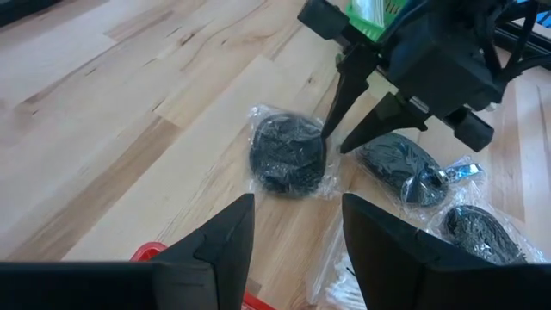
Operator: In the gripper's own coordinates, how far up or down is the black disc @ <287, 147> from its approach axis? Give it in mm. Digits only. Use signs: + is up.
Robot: -27
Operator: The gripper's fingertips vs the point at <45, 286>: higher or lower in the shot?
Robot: higher
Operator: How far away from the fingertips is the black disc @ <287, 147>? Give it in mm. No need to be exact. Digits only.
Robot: 162
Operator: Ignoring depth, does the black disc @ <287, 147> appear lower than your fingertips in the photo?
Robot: no
